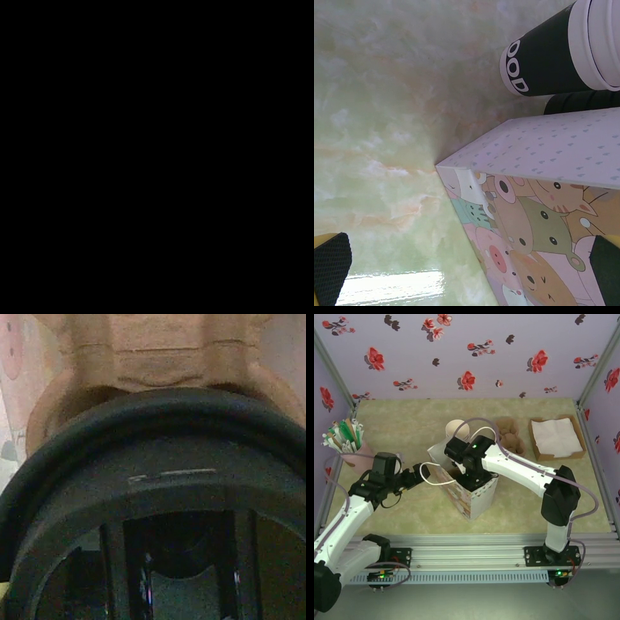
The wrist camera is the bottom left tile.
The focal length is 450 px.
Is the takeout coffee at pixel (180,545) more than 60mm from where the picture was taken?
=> Yes.
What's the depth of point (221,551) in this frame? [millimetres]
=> About 82mm.
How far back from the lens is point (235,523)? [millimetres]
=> About 78mm.
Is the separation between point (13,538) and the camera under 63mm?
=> No.
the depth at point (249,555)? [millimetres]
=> About 80mm.
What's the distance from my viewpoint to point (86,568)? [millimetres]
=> About 82mm.
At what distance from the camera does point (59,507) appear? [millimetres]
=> About 79mm.
